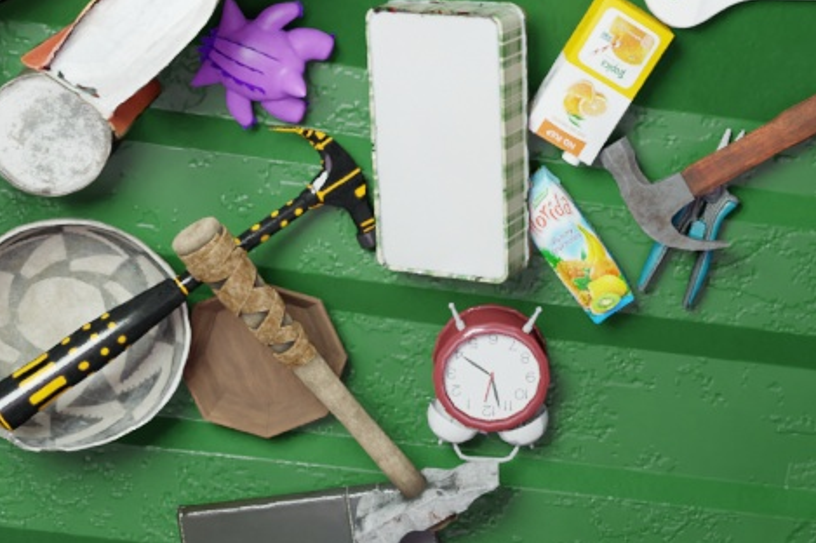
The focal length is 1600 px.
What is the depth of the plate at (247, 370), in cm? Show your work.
Edge pixels: (186, 364), (348, 364)
Actual size: about 12.7 cm
Apparent size = 348 - 186 = 162 px
Depth = focal length * actual size / apparent size = 1600 * 12.7 / 162 = 125.4 cm
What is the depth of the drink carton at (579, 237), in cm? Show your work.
Edge pixels: (532, 172), (628, 308)
Actual size: about 12.8 cm
Apparent size = sqrt((628 - 532)^2 + (308 - 172)^2) = 166 px
Depth = focal length * actual size / apparent size = 1600 * 12.8 / 166 = 123.4 cm
